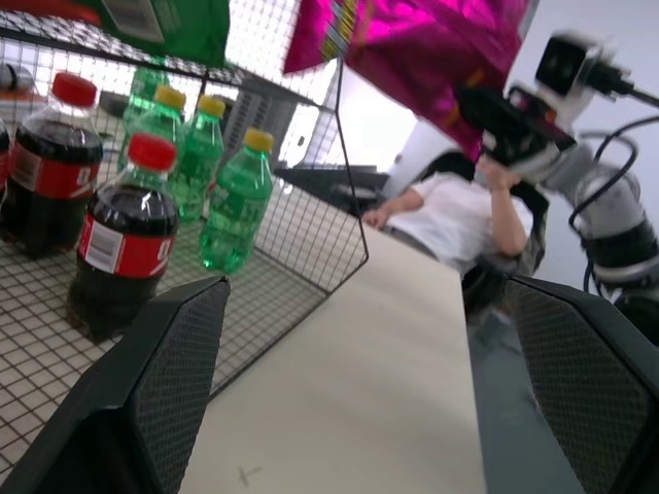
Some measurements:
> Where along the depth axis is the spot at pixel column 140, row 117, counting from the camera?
Roughly 394mm
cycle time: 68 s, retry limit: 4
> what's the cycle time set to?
The cycle time is 68 s.
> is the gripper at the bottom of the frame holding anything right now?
No, its two fingers are open with nothing between them.
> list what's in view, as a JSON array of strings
["dark soda bottles", "green bottles", "wire mesh rack", "shiny pink package", "green package", "white table", "robot arm", "seated person", "gripper fingers"]
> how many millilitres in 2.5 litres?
2.5 litres is 2500 millilitres.
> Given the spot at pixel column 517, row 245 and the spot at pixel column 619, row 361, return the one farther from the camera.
The spot at pixel column 517, row 245
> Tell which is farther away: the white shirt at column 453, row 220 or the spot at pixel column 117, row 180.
The white shirt at column 453, row 220
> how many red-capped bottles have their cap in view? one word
Two
